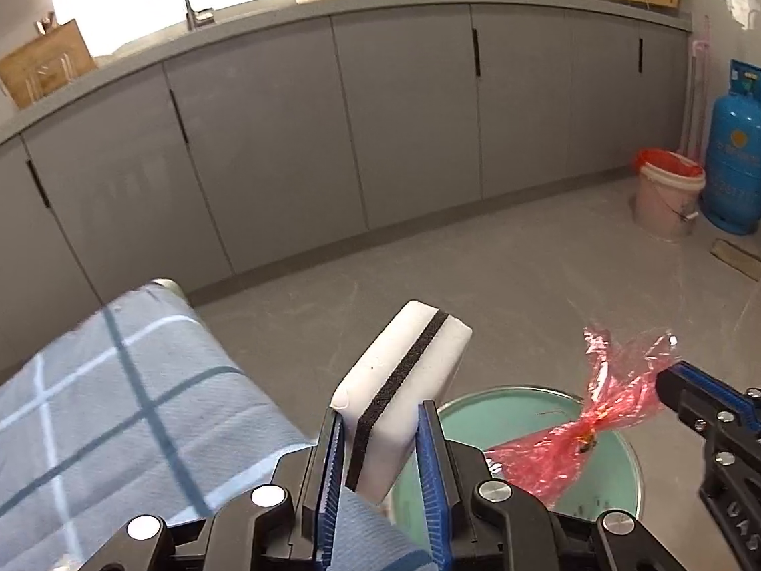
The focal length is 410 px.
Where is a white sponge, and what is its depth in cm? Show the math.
Location: (411, 362)
Edges: (348, 467), (435, 309)
Apparent size = √((435 − 348)² + (467 − 309)²) = 180 px
True size ≈ 6.2 cm
Distance = focal length × true size / apparent size = 410 × 6.2 / 180 = 14.1 cm
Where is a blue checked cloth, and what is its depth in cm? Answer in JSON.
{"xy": [133, 413], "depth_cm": 28.2}
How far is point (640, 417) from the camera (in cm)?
16.9
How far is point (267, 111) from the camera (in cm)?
92.5
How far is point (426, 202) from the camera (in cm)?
125.2
